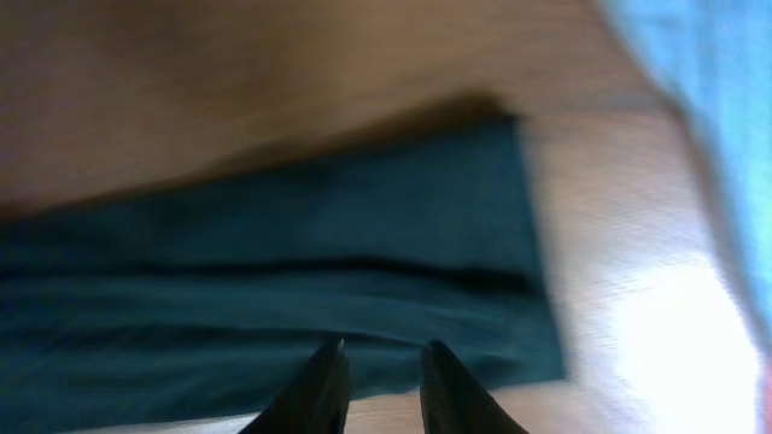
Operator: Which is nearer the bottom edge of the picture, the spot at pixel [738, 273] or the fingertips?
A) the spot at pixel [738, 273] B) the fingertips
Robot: B)
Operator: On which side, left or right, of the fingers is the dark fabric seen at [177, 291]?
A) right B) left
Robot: B)
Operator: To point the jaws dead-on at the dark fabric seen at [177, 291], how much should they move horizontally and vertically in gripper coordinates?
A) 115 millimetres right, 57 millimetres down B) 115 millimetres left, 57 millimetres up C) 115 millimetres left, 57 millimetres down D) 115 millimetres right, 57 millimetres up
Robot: C)
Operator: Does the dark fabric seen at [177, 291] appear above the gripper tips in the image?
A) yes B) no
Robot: A)
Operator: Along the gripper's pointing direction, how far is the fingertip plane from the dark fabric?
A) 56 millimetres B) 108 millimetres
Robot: B)
